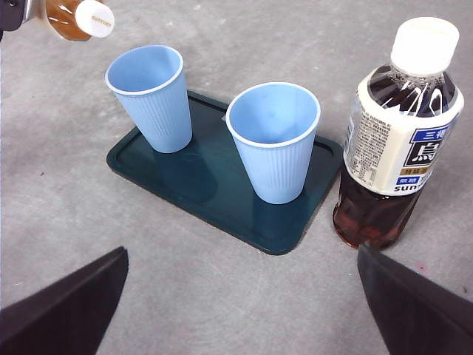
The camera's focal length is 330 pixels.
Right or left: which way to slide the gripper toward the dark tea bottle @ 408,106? right
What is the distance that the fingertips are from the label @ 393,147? 13.1 cm
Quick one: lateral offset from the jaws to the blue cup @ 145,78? 11.4 cm left
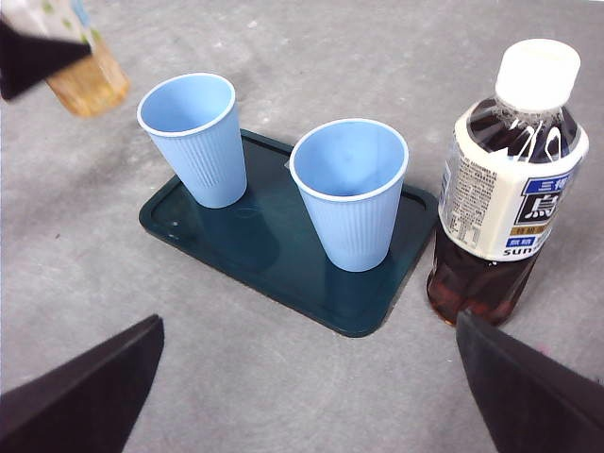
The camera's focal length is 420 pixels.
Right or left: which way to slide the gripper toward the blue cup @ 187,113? left
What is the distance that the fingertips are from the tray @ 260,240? 27.2 cm
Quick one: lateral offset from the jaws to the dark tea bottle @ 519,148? 9.4 cm right
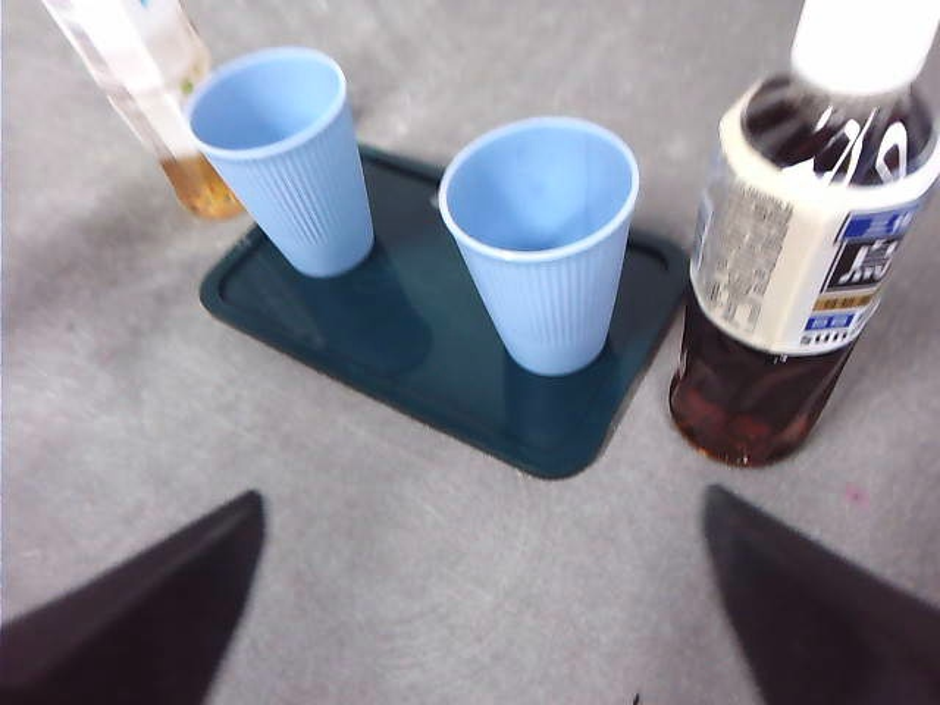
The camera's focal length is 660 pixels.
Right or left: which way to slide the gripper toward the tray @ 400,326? left
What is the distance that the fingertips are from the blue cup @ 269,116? 31.7 cm
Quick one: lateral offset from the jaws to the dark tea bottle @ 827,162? 8.9 cm right
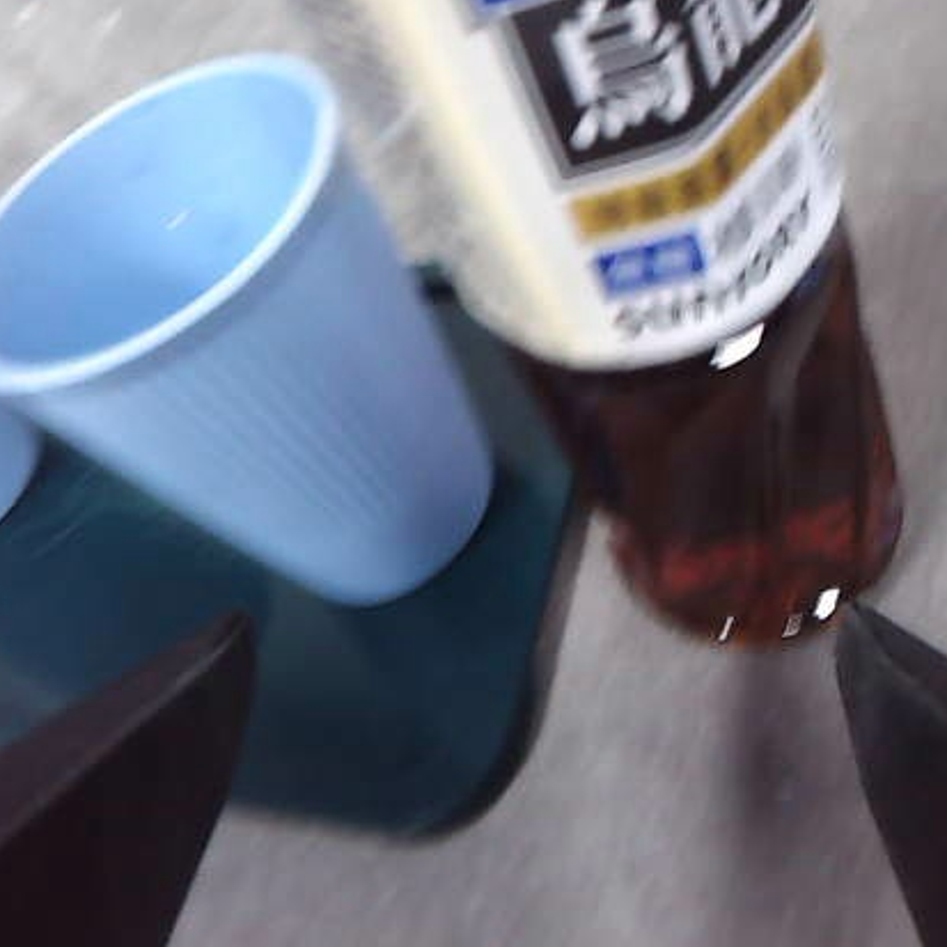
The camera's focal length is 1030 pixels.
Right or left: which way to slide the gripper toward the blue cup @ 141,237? left
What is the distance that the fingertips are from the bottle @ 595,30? 6.9 cm
